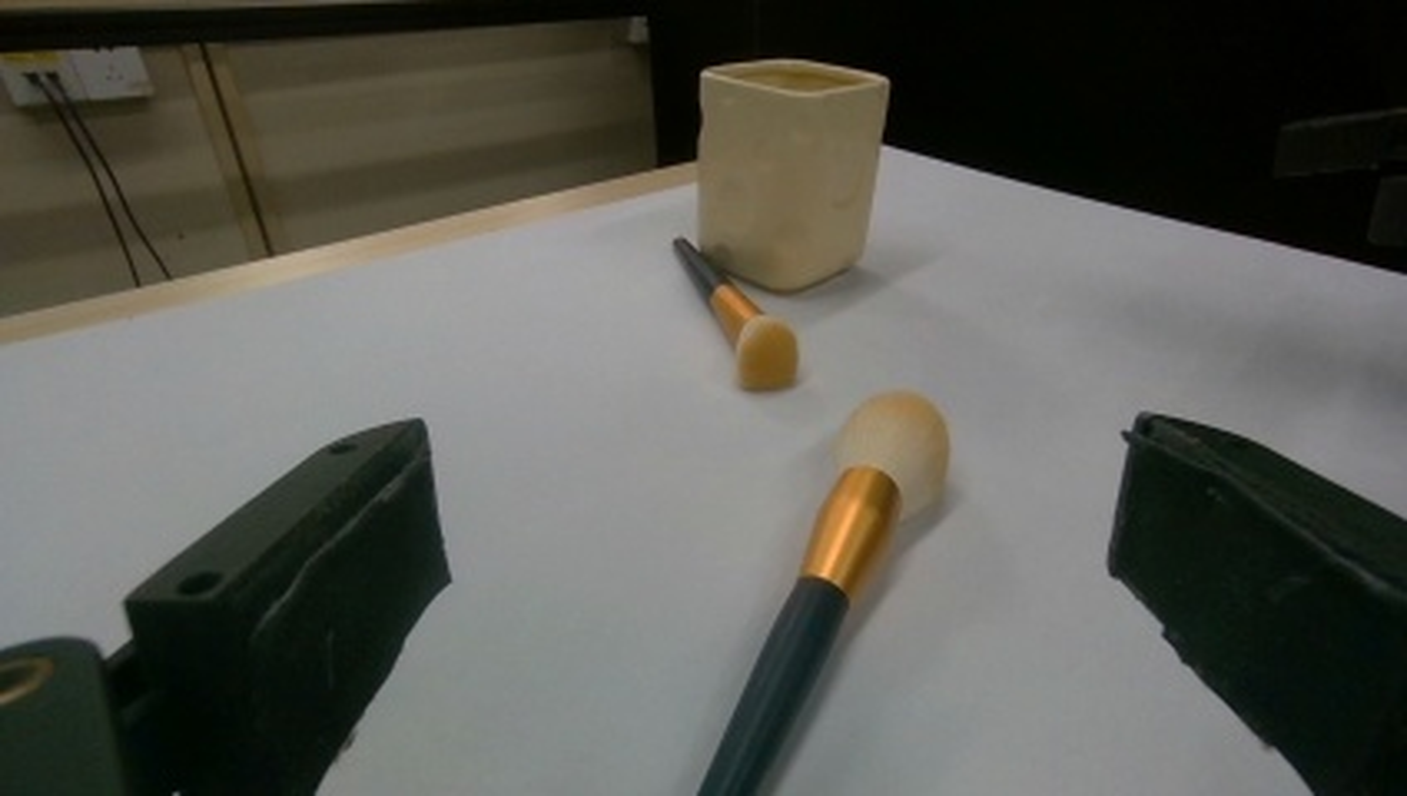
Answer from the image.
Query: Looking at this photo, what's the depth of the smaller brush at column 758, row 336 (centimetres)? Round it. Tell me briefly.
Result: About 32 cm.
Query: Is the cup small enough across to fit a 19 cm opening? True or false?
Result: true
Query: width check, the gold ferrule at column 857, row 519 vs 5 cm: is it wider
True or false?
Result: false
